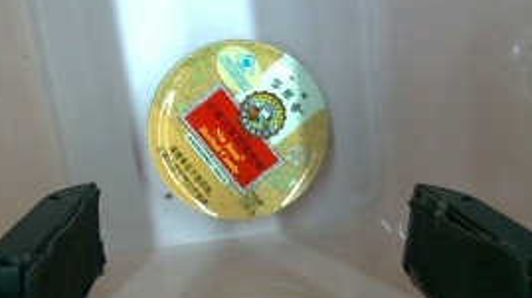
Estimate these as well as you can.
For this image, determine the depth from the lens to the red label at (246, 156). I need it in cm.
16.6 cm

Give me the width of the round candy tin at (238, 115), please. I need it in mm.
68 mm

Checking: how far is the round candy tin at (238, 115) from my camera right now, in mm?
162 mm

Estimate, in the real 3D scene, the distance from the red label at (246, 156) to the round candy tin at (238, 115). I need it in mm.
16 mm

